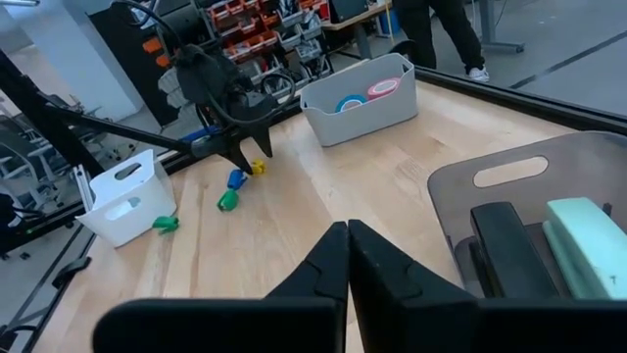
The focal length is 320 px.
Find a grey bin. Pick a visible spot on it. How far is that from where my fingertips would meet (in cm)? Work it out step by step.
Where the fingertips would meet: at (345, 233), depth ≈ 10.9 cm
Grey bin: at (340, 126), depth ≈ 53.3 cm
Forward = object depth - fingertip depth = 53.3 - 10.9 = 42.4 cm
Right of the fingertips ≈ 3.2 cm
Down from the fingertips ≈ -10.6 cm
Distance = √(forward² + right² + down²) = √(42.4² + 3.2² + (-10.6)²) = 43.8 cm
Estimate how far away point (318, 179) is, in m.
0.48
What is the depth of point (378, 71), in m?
0.61
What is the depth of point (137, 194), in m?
0.52
